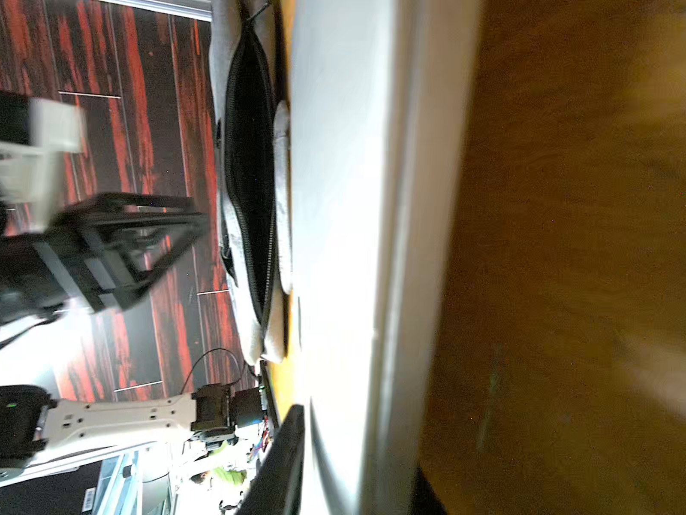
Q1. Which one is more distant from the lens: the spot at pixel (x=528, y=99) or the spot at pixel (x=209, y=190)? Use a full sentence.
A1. When the spot at pixel (x=528, y=99) and the spot at pixel (x=209, y=190) are compared by camera distance, the farther is the spot at pixel (x=209, y=190).

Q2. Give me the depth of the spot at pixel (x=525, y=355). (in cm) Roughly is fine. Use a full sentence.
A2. The spot at pixel (x=525, y=355) appears at a camera distance of 7 centimeters.

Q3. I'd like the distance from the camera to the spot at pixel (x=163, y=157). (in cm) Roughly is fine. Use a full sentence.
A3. In this image, the depth of the spot at pixel (x=163, y=157) is roughly 69 centimeters.

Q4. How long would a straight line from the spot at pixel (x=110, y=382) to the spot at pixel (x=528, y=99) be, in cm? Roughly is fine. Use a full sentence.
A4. The direct distance between the spot at pixel (x=110, y=382) and the spot at pixel (x=528, y=99) works out to 106 centimeters.

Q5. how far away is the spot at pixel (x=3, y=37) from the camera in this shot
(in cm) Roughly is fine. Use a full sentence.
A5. The camera sees the spot at pixel (x=3, y=37) at a depth of 55 centimeters.

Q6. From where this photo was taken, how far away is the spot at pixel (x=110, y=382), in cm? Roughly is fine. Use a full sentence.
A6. The distance from the camera to the spot at pixel (x=110, y=382) is 77 centimeters.

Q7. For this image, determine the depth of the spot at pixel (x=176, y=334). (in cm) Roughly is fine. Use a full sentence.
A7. From where the picture was taken, the spot at pixel (x=176, y=334) is about 80 centimeters away.

